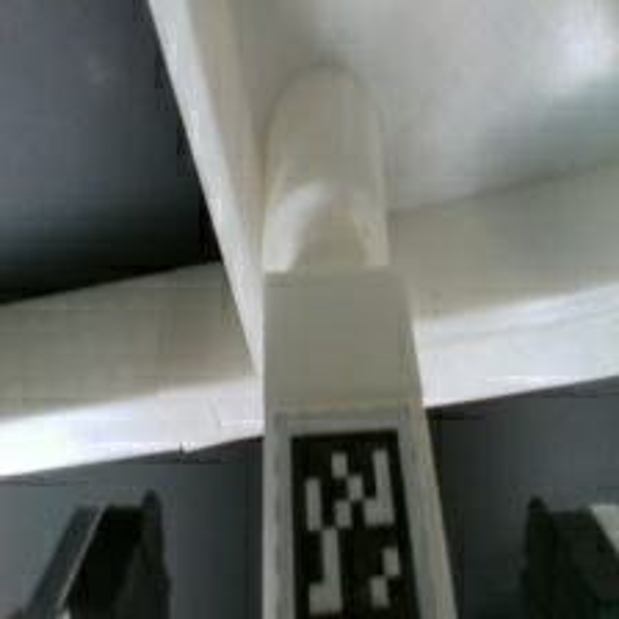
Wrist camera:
Q1. Does pixel (437, 78) or pixel (501, 576) sit farther from the camera?
A1. Pixel (501, 576).

Q2. Does the camera see pixel (247, 407) from a shorter distance than pixel (252, 462)? (Y/N)
A2. Y.

Q3. Find the distance between pixel (153, 95) and the camera. (in mm)
A3. 127 mm.

